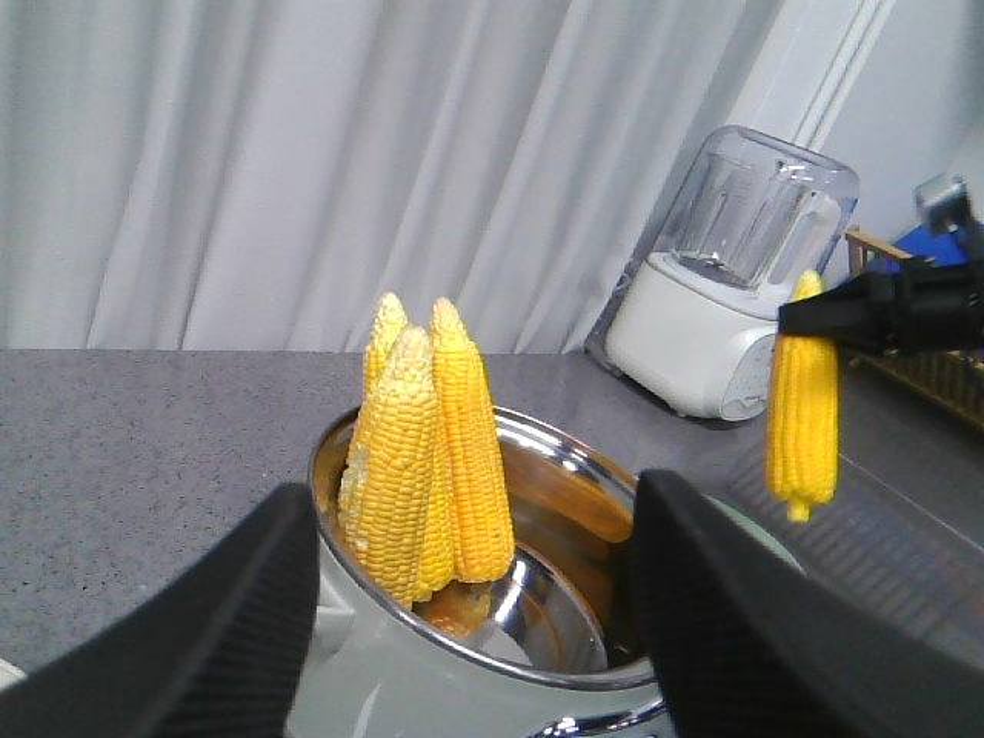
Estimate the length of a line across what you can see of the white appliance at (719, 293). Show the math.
Physical size ≈ 36.7 cm
Opposite edges: (669, 405), (787, 143)
Size in pixels = √((787 − 669)² + (405 − 143)²) = 287 px
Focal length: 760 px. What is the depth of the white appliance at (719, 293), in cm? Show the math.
Distance = focal length × physical size / size in pixels = 760 × 36.7 / 287 = 97.2 cm
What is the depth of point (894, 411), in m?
1.38
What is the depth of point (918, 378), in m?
1.39
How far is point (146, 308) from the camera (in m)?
0.70
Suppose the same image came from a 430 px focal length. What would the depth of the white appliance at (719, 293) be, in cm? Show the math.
Distance = focal length × physical size / size in pixels = 430 × 36.7 / 287 = 55.0 cm
